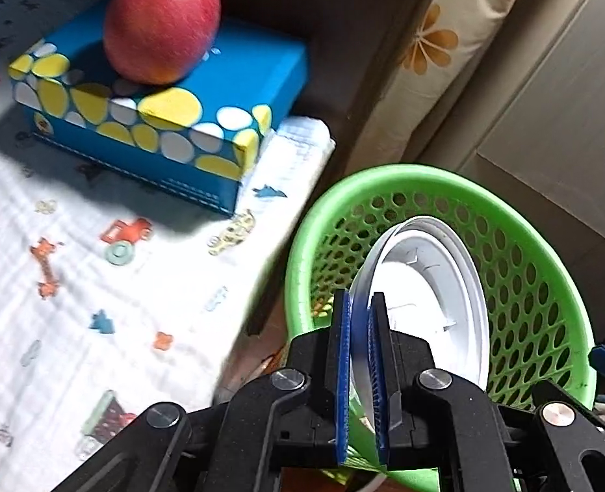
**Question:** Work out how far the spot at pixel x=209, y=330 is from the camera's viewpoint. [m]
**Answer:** 0.26 m, roughly.

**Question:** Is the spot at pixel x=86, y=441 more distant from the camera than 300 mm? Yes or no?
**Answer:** No

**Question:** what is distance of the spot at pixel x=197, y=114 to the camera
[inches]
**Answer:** It's 10 in away.

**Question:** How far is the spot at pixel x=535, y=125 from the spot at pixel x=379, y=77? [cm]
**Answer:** Straight line: 33 cm.

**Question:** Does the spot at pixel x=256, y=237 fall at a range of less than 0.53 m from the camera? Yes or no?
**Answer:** Yes

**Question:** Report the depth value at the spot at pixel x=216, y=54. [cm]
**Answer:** It's roughly 29 cm from the lens.

